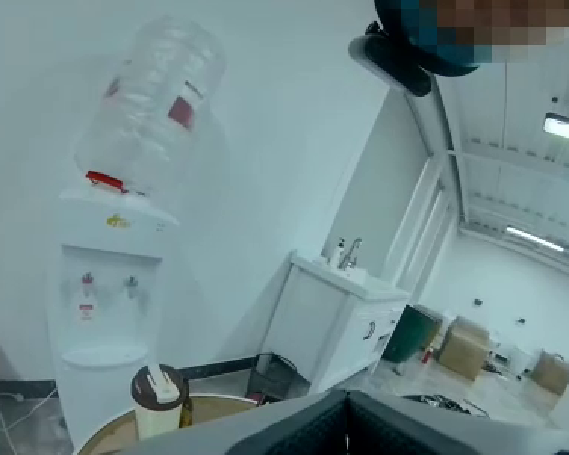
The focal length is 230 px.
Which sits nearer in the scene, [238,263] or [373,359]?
[238,263]

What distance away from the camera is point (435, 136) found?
2.383 meters

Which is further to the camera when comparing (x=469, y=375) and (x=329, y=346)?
(x=469, y=375)

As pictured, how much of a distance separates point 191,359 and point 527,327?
5.749 meters

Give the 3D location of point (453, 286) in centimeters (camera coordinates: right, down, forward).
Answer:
(361.6, 116.5, 390.4)

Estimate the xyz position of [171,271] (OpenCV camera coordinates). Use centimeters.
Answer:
(-46.1, 16.1, 90.6)

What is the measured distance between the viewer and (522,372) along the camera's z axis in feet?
7.648

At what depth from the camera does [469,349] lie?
2003 millimetres

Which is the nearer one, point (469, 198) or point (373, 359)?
point (373, 359)

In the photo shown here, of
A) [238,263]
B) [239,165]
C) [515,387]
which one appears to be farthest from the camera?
[515,387]

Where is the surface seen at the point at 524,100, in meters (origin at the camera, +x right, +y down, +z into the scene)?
(2.098, -1.393, 1.338)

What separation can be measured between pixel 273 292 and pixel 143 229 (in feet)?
2.881

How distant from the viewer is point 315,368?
105.0cm

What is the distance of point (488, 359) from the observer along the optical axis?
2.759 m

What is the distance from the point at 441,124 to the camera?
7.234ft

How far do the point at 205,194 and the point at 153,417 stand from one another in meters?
0.793

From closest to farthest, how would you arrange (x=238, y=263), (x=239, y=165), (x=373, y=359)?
(x=239, y=165) → (x=238, y=263) → (x=373, y=359)

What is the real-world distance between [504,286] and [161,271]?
5611mm

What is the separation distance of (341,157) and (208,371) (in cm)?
145.8

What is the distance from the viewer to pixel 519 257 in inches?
125.13

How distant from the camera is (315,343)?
108.6 cm

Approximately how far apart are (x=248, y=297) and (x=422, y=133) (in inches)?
105.69

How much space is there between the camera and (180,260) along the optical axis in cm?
92.5
